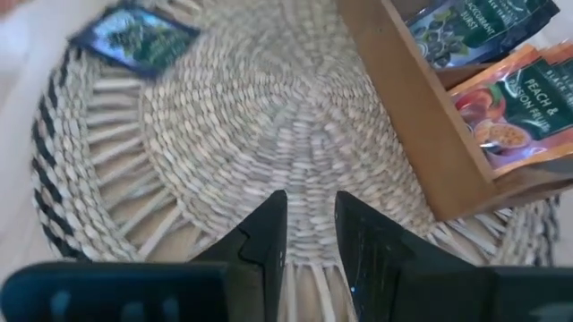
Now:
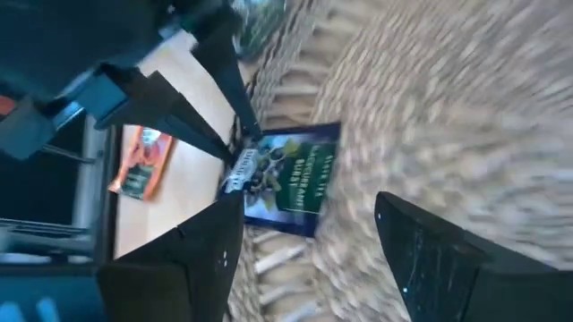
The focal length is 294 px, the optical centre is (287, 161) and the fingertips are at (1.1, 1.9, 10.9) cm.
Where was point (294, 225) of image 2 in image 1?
[139, 69]
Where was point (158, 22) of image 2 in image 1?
out of view
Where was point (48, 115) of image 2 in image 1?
out of view
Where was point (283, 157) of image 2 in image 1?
[151, 32]
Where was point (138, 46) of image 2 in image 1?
out of view
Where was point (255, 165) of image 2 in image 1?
[127, 25]
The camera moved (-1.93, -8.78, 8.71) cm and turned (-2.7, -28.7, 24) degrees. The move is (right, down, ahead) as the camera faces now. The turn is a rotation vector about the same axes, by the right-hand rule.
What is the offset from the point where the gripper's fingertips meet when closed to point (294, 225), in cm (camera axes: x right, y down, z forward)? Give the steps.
Match in image 1: (139, 69)
Lens distortion: small
With the camera's turn undone = (139, 69) rotated by (2.7, 28.7, -24) degrees = (269, 99)
Parallax in y = 99 - 225 = -126 px
Pixels from centre = 99 - 161 = -62 px
Depth = (focal length * move down - pixels from centre * move ahead) / parallax = (294 * (-8.78) - (-62) * 8.71) / (-126) = (-2581.32 - (-540.02)) / (-126) = -2041.3 / (-126) = 16.2 cm
Right of the camera = (x - centre x) * depth / focal length = (294 - 287) * 16.2 / 294 = 0.4 cm
Down from the camera = (y - centre y) * depth / focal length = (225 - 161) * 16.2 / 294 = 3.5 cm
From the fingertips = (right, down, depth) - fingertips = (0.4, 3.5, 16.2) - (1.1, 1.9, 10.9) = (-0.7, 1.6, 5.3) cm
Between the fingers? no
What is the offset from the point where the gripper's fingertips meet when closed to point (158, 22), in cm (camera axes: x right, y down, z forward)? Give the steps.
Match in image 1: out of view, so can't triangulate
Estimated depth ≈ 14.0 cm
Right of the camera = (x - centre x) * depth / focal length = (158 - 287) * 14.0 / 294 = -6.1 cm
Down from the camera = (y - centre y) * depth / focal length = (22 - 161) * 14.0 / 294 = -6.6 cm
From the fingertips = (right, down, depth) - fingertips = (-6.1, -6.6, 14.0) - (1.1, 1.9, 10.9) = (-7.2, -8.5, 3.1) cm
Between the fingers? no
